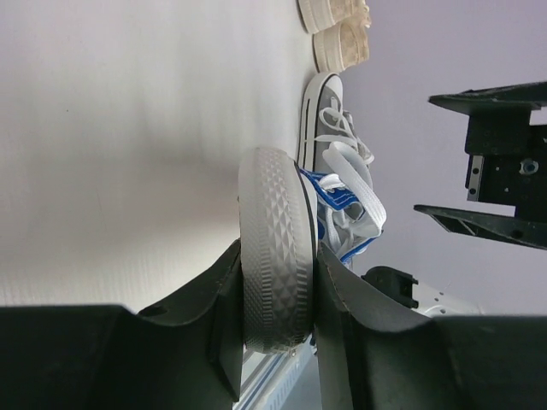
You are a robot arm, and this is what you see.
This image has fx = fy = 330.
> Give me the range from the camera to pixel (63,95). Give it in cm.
17 centimeters
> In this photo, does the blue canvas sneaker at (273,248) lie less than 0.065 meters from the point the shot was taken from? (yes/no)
no
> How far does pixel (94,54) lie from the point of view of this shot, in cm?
19 centimeters
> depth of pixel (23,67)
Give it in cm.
15 centimeters
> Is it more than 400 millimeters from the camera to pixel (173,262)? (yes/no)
no
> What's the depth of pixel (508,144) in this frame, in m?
0.30 meters
